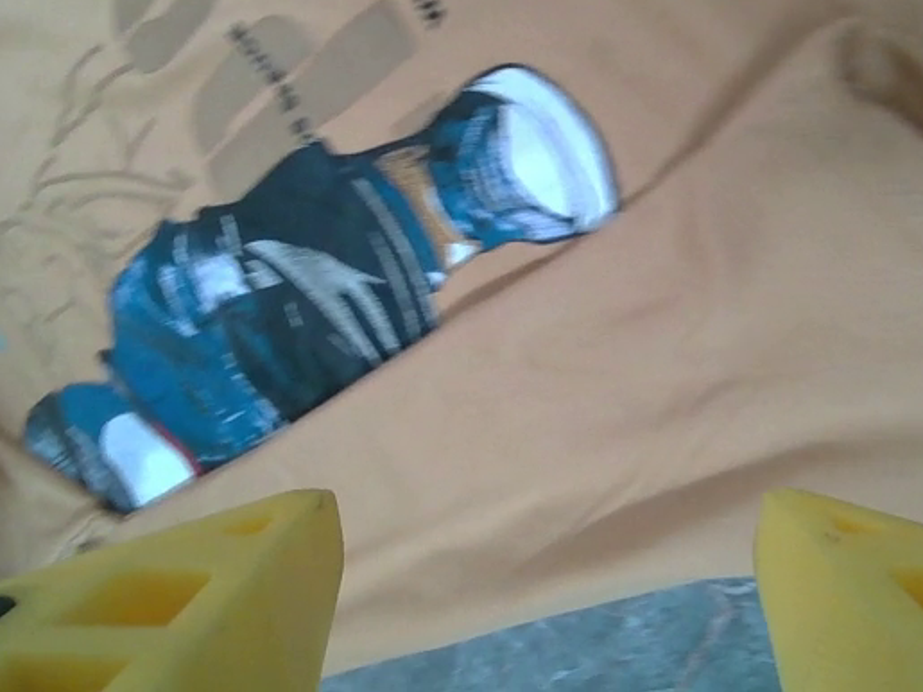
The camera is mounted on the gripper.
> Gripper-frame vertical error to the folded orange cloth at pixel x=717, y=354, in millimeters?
Go 27 millimeters down.
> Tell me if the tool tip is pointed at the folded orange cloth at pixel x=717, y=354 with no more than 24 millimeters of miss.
no
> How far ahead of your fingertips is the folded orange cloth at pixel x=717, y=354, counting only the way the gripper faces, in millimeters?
Looks like 81 millimeters.
